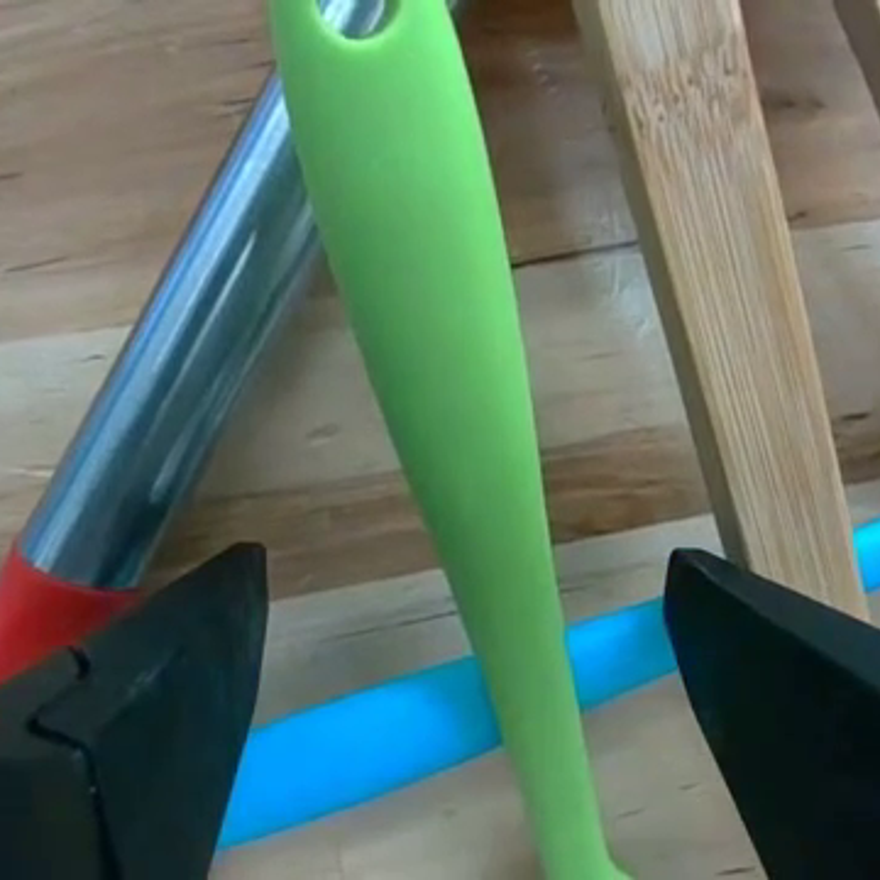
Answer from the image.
[request] For the blue spatula handle at (385, 732), what's the left/right correction for the gripper?
[reply] 11 mm to the left
[request] For the green spatula handle at (433, 389), what's the left/right correction for the gripper?
[reply] 6 mm to the left
[request] For the steel-shafted red utensil at (152, 389), what's the left/right correction for the gripper?
[reply] 38 mm to the left
[request] How far do you have to raise or lower the gripper, in its own frame, to point straight at the steel-shafted red utensil at (152, 389)?
[reply] 30 mm up
[request] camera image wise should i go up or down to be aiming at the blue spatula handle at (385, 732)
[reply] down
